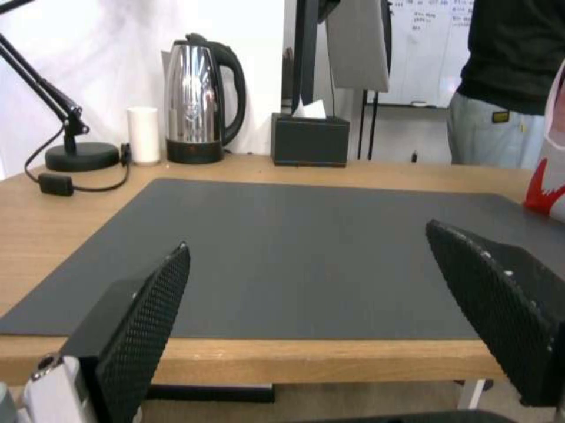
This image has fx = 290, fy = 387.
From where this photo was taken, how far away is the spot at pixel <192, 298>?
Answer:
roughly 28 cm
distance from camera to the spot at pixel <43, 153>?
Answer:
roughly 83 cm
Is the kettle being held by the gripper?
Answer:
No, it's standing on the table.
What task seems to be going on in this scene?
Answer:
No clear task is under way yet; the open gripper is just facing a mostly clear table with a dark mat on it.
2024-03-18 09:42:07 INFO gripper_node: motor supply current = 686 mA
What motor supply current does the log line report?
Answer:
The log line reports a motor supply current of 686 mA.
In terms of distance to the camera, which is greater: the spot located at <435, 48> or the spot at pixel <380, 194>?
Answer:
the spot located at <435, 48>
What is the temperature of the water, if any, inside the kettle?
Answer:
Can't tell from the photo.
